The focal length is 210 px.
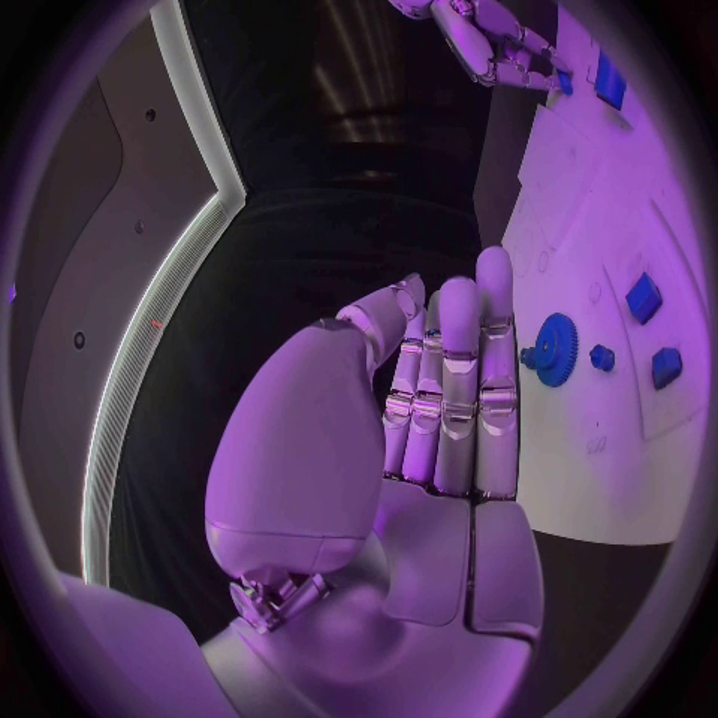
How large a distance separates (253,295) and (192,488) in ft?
2.40

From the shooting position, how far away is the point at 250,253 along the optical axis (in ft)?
3.12

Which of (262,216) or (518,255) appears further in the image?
(262,216)

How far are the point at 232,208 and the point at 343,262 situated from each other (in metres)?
0.99

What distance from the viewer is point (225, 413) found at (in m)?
0.69

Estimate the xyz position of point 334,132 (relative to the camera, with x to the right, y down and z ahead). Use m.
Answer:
(-0.142, -0.944, 0.793)

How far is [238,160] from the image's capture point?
899 mm

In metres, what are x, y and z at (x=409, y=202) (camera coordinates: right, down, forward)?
(0.248, -0.673, 0.941)

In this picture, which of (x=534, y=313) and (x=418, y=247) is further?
(x=418, y=247)

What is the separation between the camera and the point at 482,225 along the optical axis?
1.414ft

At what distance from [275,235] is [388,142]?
70.3 cm

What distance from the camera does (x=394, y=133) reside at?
756mm

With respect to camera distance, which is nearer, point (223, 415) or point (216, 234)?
point (223, 415)

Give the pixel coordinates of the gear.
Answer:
[555, 349]

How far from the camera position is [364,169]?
3.074 ft

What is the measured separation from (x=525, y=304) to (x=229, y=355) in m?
0.96

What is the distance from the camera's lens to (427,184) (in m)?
0.92

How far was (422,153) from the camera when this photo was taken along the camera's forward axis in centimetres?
79.8
